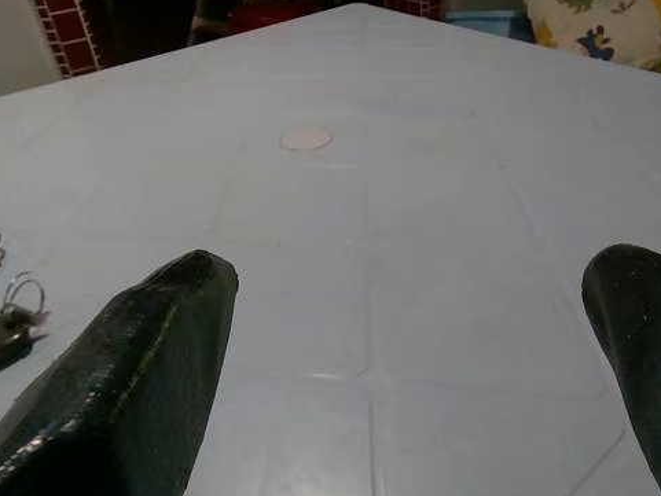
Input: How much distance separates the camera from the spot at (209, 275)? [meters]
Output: 0.091 meters
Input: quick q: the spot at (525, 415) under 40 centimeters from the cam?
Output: Yes
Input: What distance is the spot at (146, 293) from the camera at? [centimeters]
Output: 8.0 centimeters
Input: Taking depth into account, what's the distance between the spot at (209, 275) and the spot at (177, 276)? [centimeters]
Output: 0.6 centimeters
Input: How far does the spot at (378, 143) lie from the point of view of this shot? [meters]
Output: 0.498 meters
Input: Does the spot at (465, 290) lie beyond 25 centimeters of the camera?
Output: Yes
